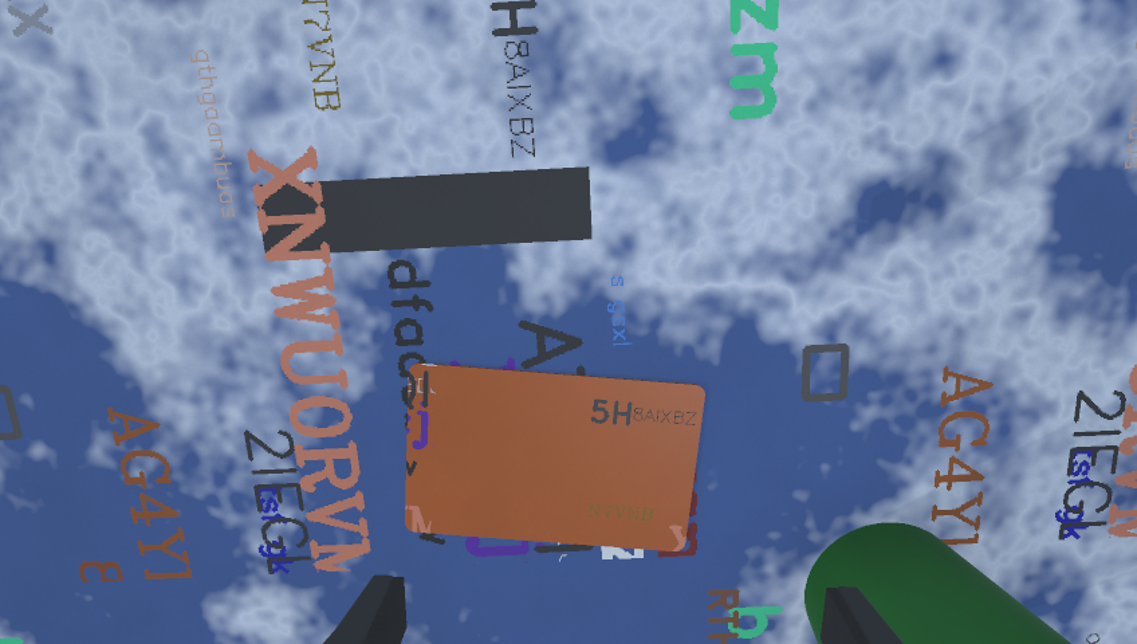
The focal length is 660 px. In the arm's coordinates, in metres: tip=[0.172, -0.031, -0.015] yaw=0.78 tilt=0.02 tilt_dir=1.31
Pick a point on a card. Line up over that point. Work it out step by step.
Card: at (550, 456)
Going straight down, the gripper lands at: (599, 461)
Offset right in the picture: about -0.015 m
Offset up in the picture: about 0.001 m
Picture right, in the arm's axes = (cos(yaw), sin(yaw)) = (cos(0.78), sin(0.78)) = (0.711, 0.703)
Picture up, in the arm's axes = (-sin(yaw), cos(yaw)) = (-0.703, 0.711)
Move = offset right * picture right + offset up * picture up = -0.015 * (0.711, 0.703) + 0.001 * (-0.703, 0.711) = (-0.011, -0.010) m
Target = tip + move = (0.172, -0.031) + (-0.011, -0.010) = (0.161, -0.041) m
Distance to move = sqrt((-0.011)^2 + (-0.010)^2) = 0.015 m
Lined up to begin with (within 0.02 m)? 0.015 < 0.02, so yes
